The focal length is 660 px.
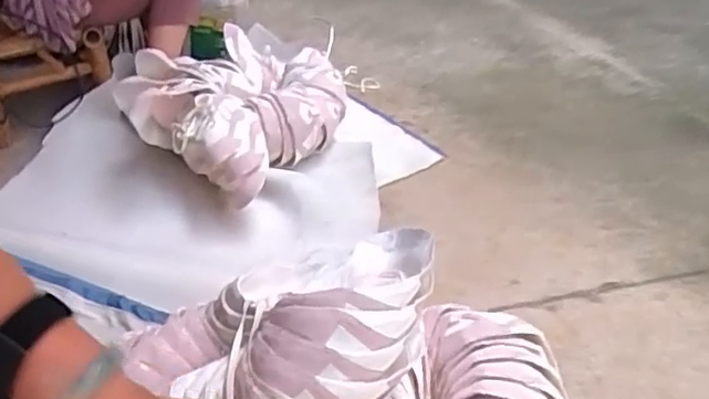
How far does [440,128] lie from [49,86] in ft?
3.065

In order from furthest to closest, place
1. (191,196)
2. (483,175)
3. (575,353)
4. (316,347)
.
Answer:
1. (483,175)
2. (191,196)
3. (575,353)
4. (316,347)

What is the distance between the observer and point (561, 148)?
163.0 cm

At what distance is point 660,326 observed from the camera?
3.639 ft

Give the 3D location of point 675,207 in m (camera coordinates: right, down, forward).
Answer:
(0.653, 0.015, 1.406)

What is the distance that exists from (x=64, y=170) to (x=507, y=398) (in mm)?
1053

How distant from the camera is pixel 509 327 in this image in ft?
2.867

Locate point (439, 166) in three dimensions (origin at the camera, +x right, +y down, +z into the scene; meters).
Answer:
(0.189, -0.075, 1.498)

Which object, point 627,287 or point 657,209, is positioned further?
point 657,209

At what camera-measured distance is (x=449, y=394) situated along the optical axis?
2.674ft

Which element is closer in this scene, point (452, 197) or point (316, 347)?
point (316, 347)

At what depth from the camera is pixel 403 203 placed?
1373 mm

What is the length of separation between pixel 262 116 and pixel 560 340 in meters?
0.688

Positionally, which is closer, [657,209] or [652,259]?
[652,259]

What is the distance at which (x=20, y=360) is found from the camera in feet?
1.002

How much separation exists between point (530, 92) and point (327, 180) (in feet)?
2.373

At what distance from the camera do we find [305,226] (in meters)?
1.235

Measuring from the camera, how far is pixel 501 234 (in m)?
1.321

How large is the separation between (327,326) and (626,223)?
88.6 cm

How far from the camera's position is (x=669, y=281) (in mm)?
1202

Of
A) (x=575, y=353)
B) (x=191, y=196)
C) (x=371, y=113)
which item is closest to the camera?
(x=575, y=353)

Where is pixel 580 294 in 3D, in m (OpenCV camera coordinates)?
(0.382, 0.161, 1.161)

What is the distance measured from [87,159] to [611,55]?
1.578 metres
